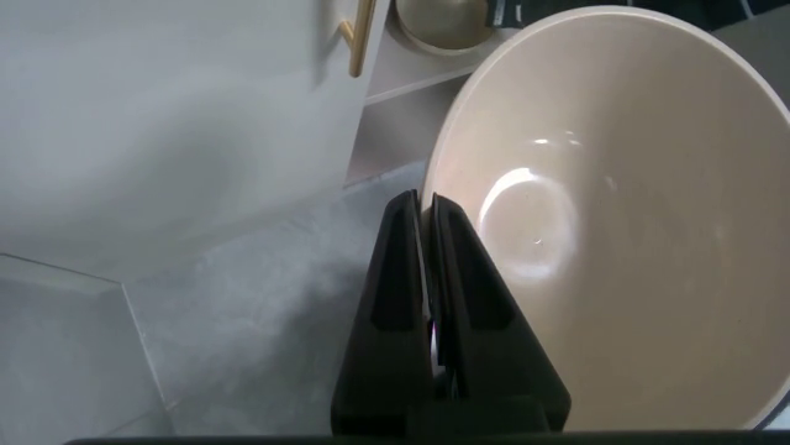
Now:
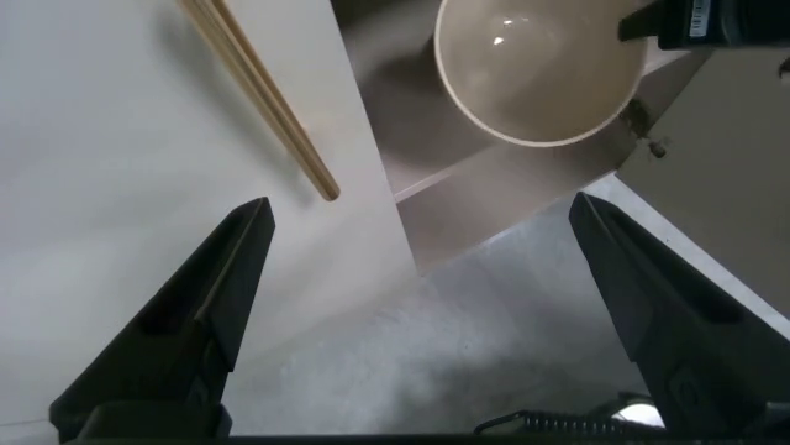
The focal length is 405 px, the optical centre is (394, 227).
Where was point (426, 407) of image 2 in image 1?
[330, 302]
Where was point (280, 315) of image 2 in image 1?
[233, 198]
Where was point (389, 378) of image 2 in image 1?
[300, 278]
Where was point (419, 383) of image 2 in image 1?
[325, 281]
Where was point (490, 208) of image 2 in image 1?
[401, 142]
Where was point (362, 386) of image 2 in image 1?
[275, 283]
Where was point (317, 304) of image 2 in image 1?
[262, 194]
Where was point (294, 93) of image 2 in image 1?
out of view
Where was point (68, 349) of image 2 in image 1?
[86, 178]
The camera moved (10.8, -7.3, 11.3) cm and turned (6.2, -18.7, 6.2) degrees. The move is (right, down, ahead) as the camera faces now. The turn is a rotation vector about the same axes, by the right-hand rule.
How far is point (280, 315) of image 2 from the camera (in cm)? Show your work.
Same point in image 1: (233, 198)
Lens distortion: small
Corrected for the turn = (233, 198) rotated by (-6.2, 18.7, -6.2) degrees = (373, 252)
Disparity in x = 373 - 280 = 93 px
Pixels from centre = 373 - 394 = -21 px
Depth = (focal length · move right - pixels from centre · move ahead) / disparity = (405 · 10.8 - (-21) · 11.3) / 93 = (4374 - (-237.3)) / 93 = 4611.3 / 93 = 49.6 cm
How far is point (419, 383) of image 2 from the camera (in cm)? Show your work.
Same point in image 1: (325, 281)
Lens distortion: small
Corrected for the turn = (325, 281) rotated by (-6.2, 18.7, -6.2) degrees = (467, 327)
Disparity in y = 327 - 383 = -56 px
Pixels from centre = 327 - 227 = 100 px
Depth = (focal length · move down - pixels from centre · move ahead) / disparity = (405 · (-7.3) - 100 · 11.3) / (-56) = (-2956.5 - 1130) / (-56) = -4086.5 / (-56) = 73.0 cm
